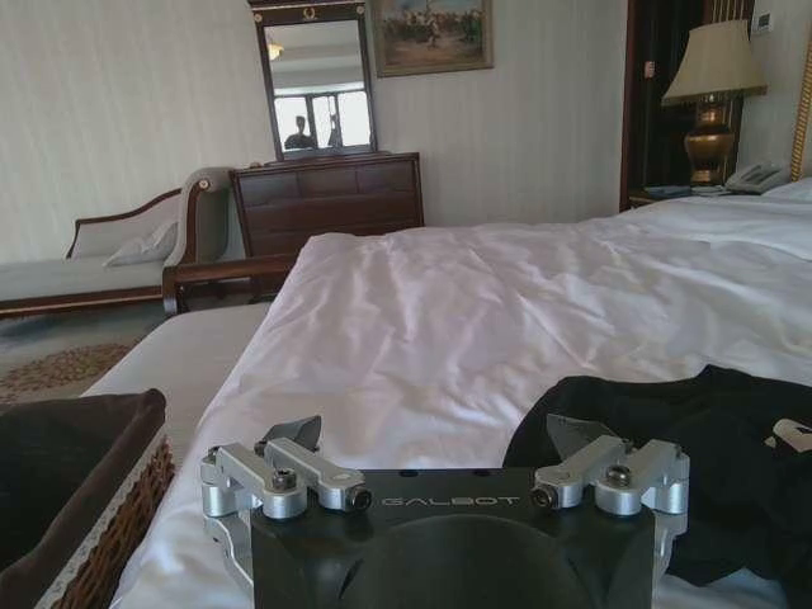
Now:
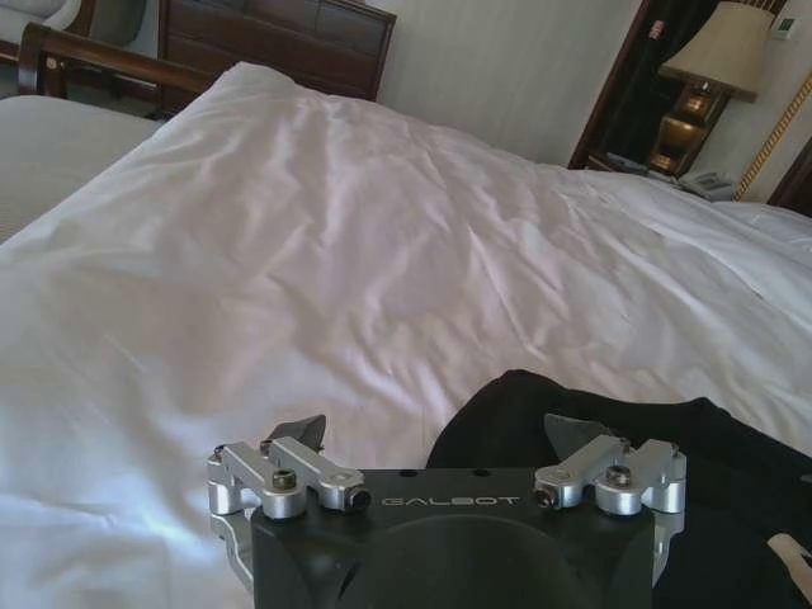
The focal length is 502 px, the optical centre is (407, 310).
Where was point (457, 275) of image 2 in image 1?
[515, 332]
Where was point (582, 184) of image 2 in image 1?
[622, 226]
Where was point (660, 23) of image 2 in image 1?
[650, 63]
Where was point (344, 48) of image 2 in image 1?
[385, 193]
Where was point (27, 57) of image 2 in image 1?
[168, 291]
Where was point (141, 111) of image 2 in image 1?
[243, 300]
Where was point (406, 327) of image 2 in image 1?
[482, 377]
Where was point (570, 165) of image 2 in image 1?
[619, 210]
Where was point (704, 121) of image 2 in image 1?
[727, 126]
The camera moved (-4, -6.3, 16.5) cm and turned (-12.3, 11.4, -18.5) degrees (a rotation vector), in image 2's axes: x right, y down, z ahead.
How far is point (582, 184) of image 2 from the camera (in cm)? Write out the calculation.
Match in image 1: (622, 226)
Lens distortion: small
Without the rotation = (622, 226) rotated by (12.3, -11.4, 18.5) degrees = (552, 178)
Disparity in x = 552 - 582 = -30 px
Pixels from centre = 552 - 407 = 145 px
Depth = (focal length · move right - pixels from centre · move ahead) / disparity = (502 · (-4) - 145 · 16.5) / (-30) = (-2008 - 2392.5) / (-30) = -4400.5 / (-30) = 146.7 cm
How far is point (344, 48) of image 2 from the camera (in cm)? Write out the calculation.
Match in image 1: (385, 193)
Lens distortion: small
Without the rotation = (385, 193) rotated by (12.3, -11.4, 18.5) degrees = (340, 51)
Disparity in x = 340 - 344 = -4 px, too small to triangulate
Depth by eye ≈ 266.8 cm
